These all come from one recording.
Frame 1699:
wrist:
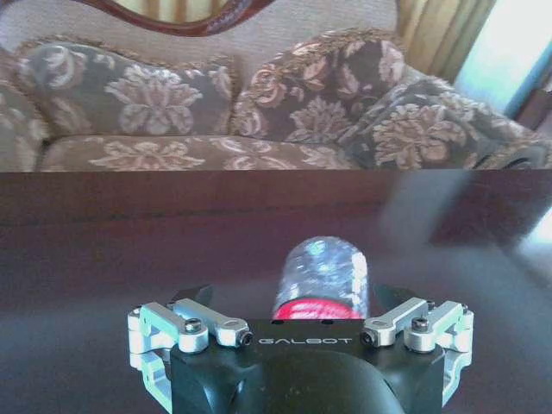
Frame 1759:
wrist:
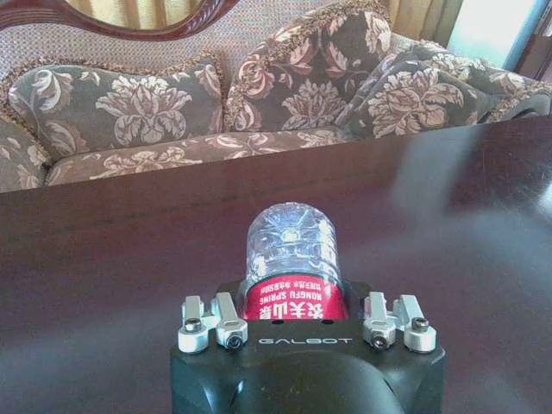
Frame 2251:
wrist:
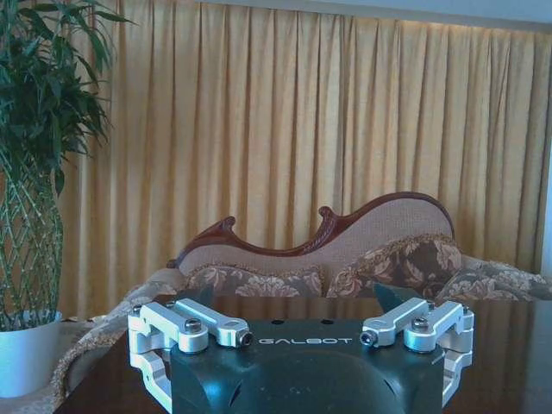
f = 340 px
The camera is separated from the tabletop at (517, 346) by 59.1 centimetres.
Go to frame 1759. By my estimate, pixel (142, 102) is 117.2 centimetres from the camera.
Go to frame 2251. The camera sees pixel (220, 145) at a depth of 243.3 centimetres.
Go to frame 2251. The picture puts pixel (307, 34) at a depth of 242.8 centimetres.
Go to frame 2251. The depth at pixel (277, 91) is 244.1 centimetres.
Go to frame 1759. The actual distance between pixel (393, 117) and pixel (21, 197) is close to 108.5 centimetres.
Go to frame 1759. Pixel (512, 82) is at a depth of 110.7 centimetres.
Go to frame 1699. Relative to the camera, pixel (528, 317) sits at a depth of 32.9 centimetres.
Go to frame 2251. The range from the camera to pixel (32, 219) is 167.8 centimetres.
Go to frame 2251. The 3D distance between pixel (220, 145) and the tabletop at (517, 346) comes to 214.1 centimetres.
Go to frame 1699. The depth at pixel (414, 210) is 43.1 centimetres.
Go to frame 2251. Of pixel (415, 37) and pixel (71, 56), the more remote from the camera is pixel (415, 37).
